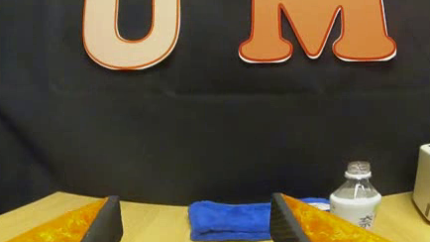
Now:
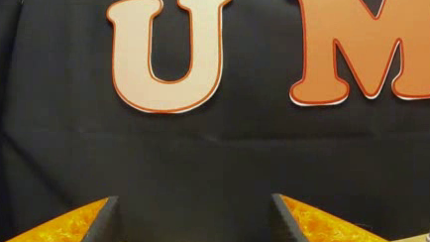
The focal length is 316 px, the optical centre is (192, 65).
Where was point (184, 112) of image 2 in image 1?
[145, 68]
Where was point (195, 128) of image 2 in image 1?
[155, 84]
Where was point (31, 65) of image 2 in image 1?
[8, 31]
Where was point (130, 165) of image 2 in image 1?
[96, 118]
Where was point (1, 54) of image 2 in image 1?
out of view
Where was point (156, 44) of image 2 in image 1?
[121, 8]
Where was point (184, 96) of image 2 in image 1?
[145, 54]
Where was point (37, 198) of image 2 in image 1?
[11, 152]
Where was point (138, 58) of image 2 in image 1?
[105, 20]
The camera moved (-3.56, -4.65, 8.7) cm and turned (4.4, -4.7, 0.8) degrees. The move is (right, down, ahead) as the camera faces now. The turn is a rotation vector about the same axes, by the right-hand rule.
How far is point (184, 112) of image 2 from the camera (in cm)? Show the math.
Match in image 1: (145, 68)
Lens distortion: too large to triangulate
Estimated depth: about 70.4 cm
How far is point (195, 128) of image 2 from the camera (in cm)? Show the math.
Match in image 1: (155, 84)
Lens distortion: too large to triangulate
Estimated depth: about 68.8 cm
